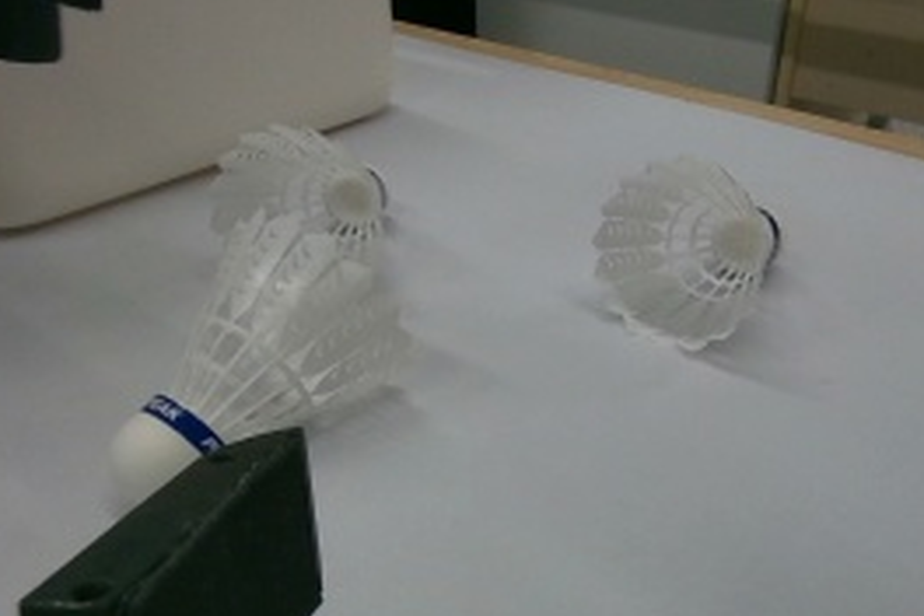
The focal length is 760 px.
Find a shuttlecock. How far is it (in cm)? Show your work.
Location: (687, 239)
Endpoints: (647, 330), (717, 165)
Size in the image = sqrt((717 - 647)^2 + (330 - 165)^2) = 179 px
True size: about 6.0 cm
Distance from the camera = focal length * true size / size in the image = 760 * 6.0 / 179 = 25.5 cm
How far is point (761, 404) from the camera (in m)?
0.238
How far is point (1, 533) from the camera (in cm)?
19.2
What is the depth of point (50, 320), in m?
0.269
